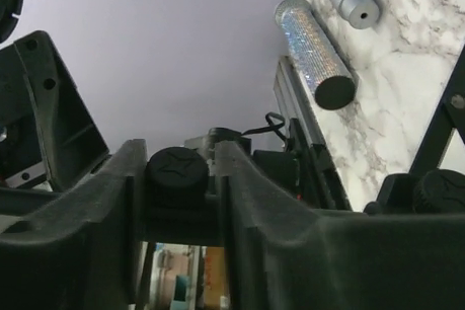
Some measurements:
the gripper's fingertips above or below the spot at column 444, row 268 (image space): above
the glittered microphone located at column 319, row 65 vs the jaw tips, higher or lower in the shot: higher
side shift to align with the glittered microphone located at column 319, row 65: 11 cm to the right
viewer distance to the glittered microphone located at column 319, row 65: 36 cm
